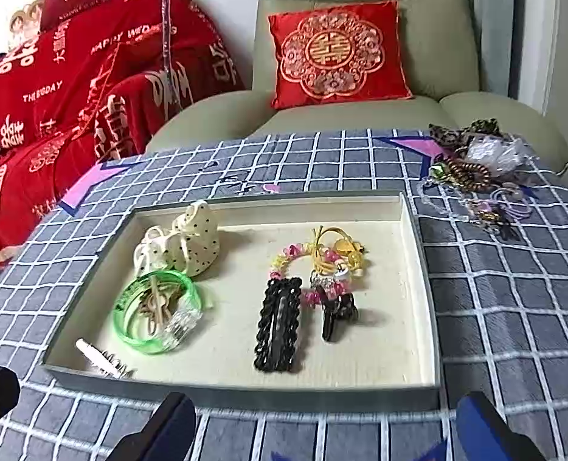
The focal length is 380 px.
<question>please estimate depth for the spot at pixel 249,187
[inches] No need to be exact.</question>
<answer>18 inches</answer>
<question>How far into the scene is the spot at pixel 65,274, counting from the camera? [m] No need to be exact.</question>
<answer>0.39 metres</answer>
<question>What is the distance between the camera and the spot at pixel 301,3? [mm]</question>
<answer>1168 millimetres</answer>
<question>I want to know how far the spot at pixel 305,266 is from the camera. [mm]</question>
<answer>322 millimetres</answer>
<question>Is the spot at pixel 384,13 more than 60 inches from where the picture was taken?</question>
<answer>no</answer>
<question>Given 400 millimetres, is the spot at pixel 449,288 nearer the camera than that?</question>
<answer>yes</answer>
